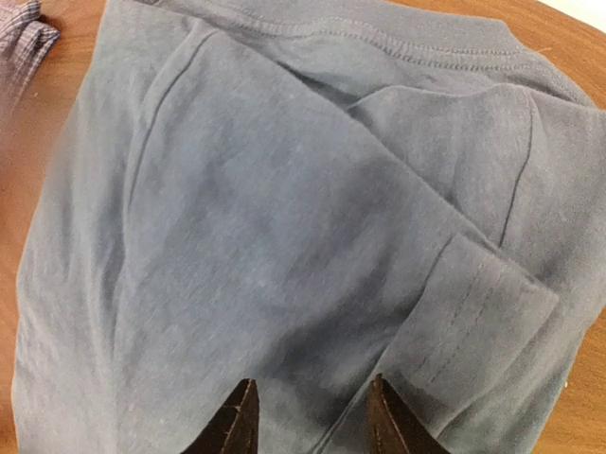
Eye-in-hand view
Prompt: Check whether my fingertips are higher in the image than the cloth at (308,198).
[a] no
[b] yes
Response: [a] no

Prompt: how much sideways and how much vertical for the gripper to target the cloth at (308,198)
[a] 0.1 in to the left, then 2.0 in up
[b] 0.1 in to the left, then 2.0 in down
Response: [a] 0.1 in to the left, then 2.0 in up

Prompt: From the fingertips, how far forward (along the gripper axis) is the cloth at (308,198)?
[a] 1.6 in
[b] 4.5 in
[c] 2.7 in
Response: [a] 1.6 in

